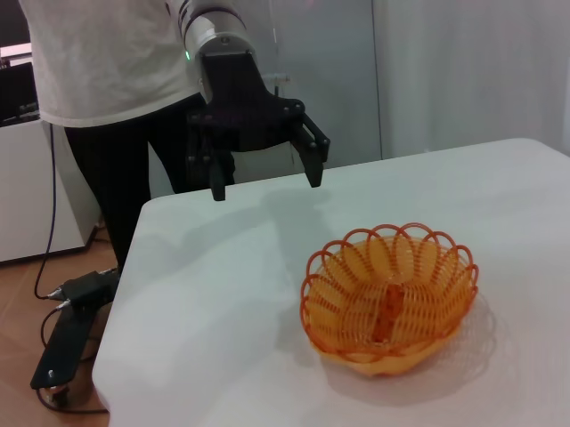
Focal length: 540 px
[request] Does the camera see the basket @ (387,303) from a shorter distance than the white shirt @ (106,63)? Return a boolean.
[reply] True
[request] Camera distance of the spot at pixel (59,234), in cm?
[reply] Roughly 221.1 cm from the viewpoint.
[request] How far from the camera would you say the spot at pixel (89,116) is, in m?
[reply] Looks like 1.091 m.
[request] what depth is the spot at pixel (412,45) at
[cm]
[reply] Roughly 155.6 cm from the viewpoint.
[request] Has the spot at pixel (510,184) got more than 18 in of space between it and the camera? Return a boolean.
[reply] True
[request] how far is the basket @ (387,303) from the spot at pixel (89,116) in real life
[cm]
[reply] The distance is about 83.4 cm.
